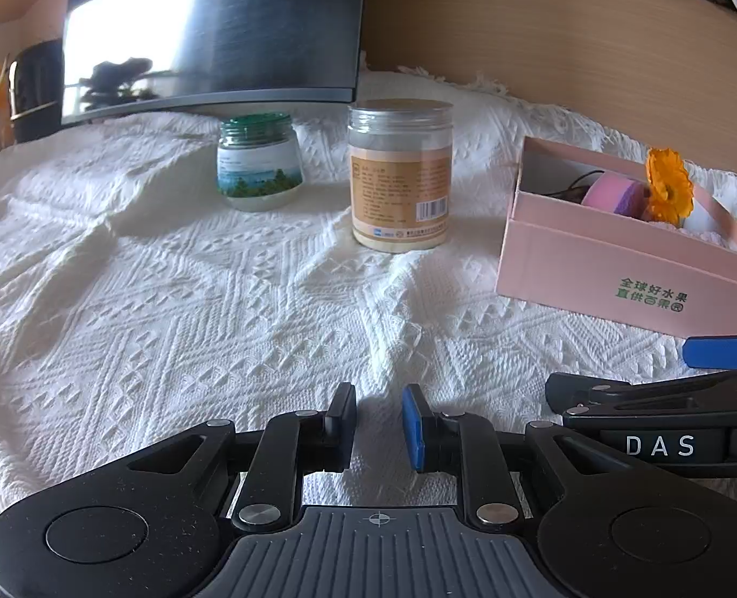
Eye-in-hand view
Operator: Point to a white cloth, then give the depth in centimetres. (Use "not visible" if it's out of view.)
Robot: 161,311, 23 cm
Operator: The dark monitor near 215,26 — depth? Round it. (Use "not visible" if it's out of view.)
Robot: ~41 cm
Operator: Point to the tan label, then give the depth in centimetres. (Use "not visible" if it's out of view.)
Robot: 401,176, 26 cm
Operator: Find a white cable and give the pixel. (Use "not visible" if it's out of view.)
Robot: not visible
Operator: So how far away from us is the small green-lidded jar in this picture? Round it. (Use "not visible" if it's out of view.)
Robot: ~33 cm
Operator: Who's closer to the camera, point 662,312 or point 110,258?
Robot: point 662,312
